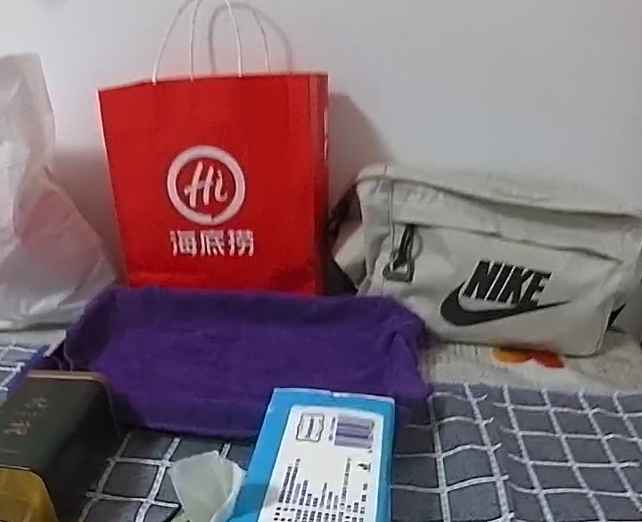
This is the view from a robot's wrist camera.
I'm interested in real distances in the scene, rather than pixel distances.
[INFO] line length the spot at [606, 507] to the spot at [377, 443]: 7.6 in
[INFO] the spot at [377, 443] z-depth: 13.1 in
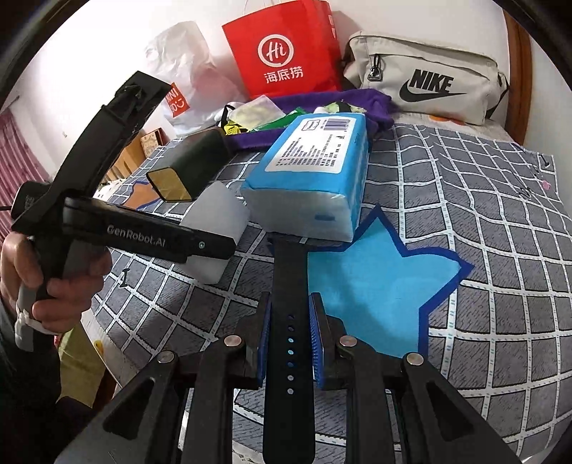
[INFO] line length the spot at [457, 149] to the spot at [207, 303]: 14.9 in
[INFO] the spot at [272, 393] z-depth: 2.8 in
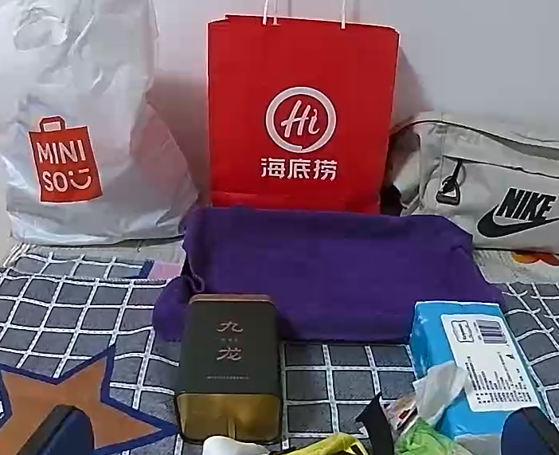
[INFO] line length the spot at [516, 284] to the spot at [109, 347]: 19.2 in
[INFO] the spot at [76, 162] z-depth: 20.3 in
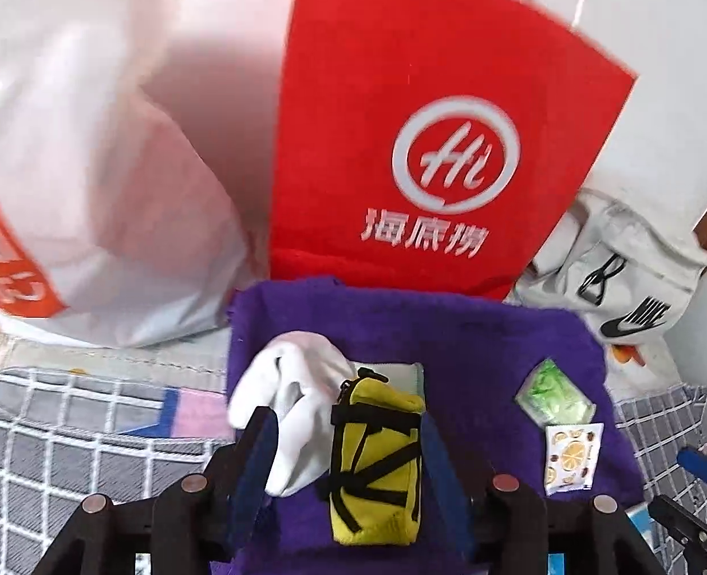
[INFO] line length the spot at [600, 505] to the spot at [493, 121]: 8.0 in
[INFO] the spot at [600, 505] z-depth: 2.2 in
